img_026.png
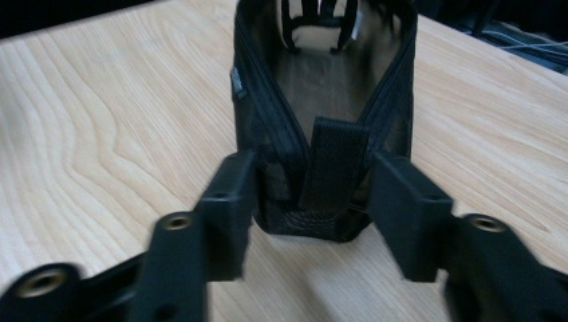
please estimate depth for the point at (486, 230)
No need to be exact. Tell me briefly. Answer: Looks like 65 mm.
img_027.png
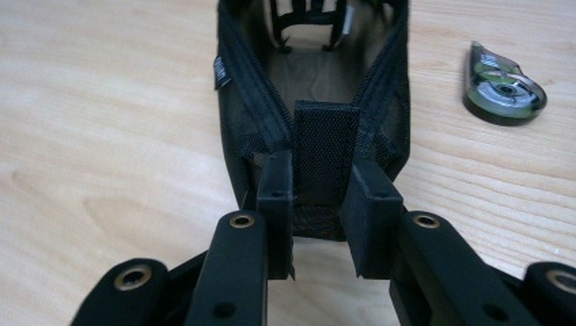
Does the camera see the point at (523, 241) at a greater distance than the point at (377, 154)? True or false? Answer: True
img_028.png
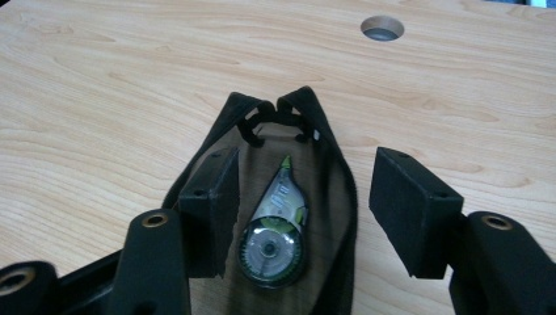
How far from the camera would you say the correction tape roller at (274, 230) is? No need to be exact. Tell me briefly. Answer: Somewhere near 201 mm.
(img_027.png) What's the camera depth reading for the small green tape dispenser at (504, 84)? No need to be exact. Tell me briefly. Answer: Looks like 210 mm.
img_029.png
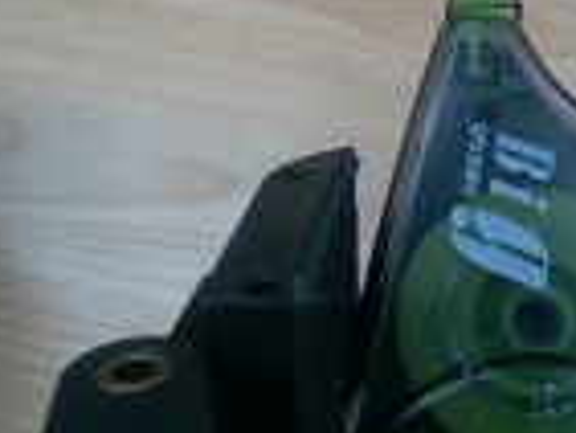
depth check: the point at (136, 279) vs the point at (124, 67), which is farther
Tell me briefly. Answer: I think the point at (124, 67).
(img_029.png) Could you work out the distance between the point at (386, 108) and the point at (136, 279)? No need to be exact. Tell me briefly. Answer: 64 mm or so.
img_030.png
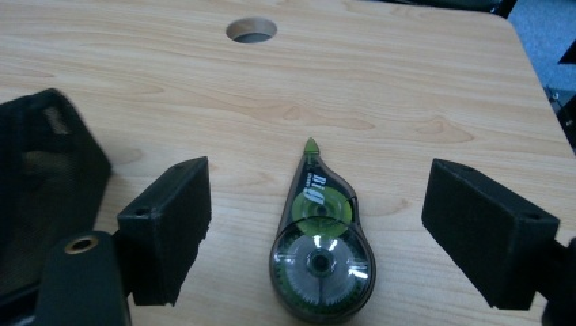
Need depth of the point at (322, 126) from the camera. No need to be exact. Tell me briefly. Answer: About 207 mm.
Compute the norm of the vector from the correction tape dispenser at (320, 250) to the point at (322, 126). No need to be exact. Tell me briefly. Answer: About 96 mm.
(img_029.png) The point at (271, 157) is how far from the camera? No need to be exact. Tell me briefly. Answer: Looks like 195 mm.
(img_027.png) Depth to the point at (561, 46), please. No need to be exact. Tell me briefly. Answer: Roughly 272 mm.
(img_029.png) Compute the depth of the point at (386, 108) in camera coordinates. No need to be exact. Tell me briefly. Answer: The camera is 197 mm from the point at (386, 108).
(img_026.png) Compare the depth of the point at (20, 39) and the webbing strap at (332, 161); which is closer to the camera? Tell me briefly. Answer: Looks like the webbing strap at (332, 161).
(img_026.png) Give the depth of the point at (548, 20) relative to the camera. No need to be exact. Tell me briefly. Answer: About 1431 mm from the camera.
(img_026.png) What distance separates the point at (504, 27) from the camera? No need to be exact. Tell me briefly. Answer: Its depth is about 1548 mm.
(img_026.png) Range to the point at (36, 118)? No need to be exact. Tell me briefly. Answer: 210 mm, roughly.
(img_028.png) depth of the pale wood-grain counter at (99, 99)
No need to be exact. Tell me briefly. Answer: The camera is 309 mm from the pale wood-grain counter at (99, 99).
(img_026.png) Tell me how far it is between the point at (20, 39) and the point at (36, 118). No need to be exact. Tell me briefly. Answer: roughly 134 mm
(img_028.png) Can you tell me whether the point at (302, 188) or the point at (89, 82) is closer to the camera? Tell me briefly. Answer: Looks like the point at (302, 188).
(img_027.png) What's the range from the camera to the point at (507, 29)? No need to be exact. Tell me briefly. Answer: Approximately 298 mm.
